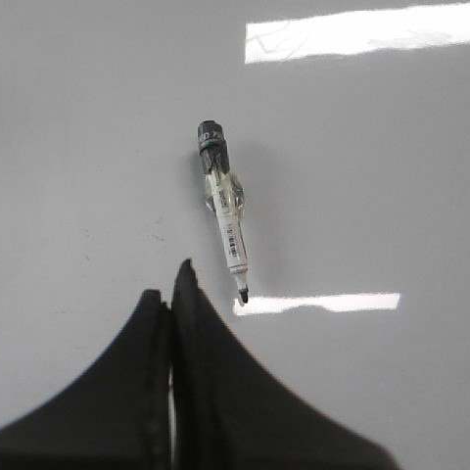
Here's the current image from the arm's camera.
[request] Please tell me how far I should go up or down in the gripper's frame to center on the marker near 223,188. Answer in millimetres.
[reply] Down 33 mm.
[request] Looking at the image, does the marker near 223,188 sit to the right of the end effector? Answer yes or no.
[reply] Yes.
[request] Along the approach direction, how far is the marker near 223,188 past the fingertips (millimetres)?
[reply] 238 mm.
